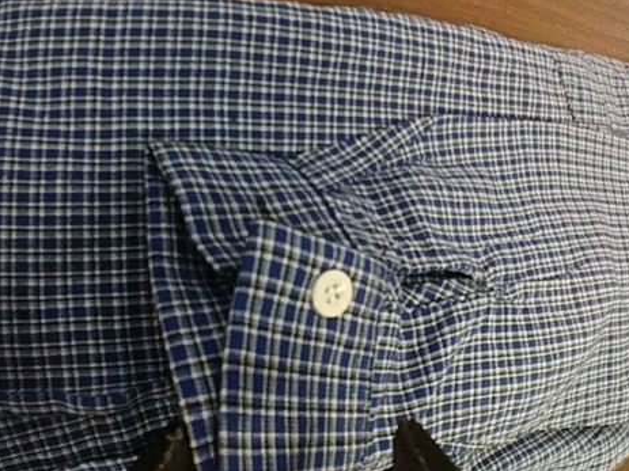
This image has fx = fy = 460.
Working up from the photo's lower edge, would the white button at (332,291) be met later than the cuff?
=> yes
Which side should I shove the blue check shirt at (48,166) from, left or right, so it slides out of the frame across the closer side edge?
=> right
